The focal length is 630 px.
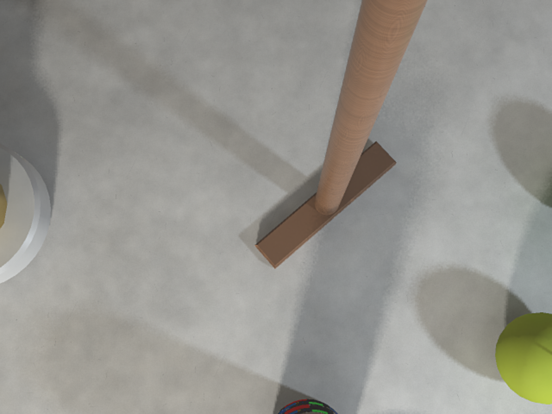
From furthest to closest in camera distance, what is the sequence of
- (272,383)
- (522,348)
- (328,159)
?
(272,383), (522,348), (328,159)

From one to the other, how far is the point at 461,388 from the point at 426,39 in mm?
354

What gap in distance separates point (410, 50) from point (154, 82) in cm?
27.0

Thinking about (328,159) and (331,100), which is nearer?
(328,159)

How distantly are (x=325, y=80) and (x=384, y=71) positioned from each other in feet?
1.24

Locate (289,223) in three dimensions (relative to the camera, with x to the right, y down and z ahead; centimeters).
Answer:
(1.3, 1.6, 60.9)

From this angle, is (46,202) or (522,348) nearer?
(522,348)

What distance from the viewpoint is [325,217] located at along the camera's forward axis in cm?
61.0

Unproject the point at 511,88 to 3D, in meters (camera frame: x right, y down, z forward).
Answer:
(0.242, -0.122, 0.647)

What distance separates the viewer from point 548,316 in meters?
0.55

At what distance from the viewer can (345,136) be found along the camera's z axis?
14.75 inches

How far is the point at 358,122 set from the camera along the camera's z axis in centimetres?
34.7

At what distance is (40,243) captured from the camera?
610mm

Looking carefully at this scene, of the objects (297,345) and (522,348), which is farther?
(297,345)

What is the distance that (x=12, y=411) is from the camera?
0.59 meters

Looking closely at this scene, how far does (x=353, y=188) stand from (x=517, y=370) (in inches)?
8.65

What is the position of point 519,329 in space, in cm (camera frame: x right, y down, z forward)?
(21.1, 10.7, 54.5)

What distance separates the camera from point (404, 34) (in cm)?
24.7

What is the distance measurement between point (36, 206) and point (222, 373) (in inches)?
9.27

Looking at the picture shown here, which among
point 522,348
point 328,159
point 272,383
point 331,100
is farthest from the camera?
point 331,100

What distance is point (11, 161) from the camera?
1.971 feet

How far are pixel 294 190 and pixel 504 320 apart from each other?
23.8cm

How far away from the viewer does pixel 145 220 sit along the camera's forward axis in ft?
2.05
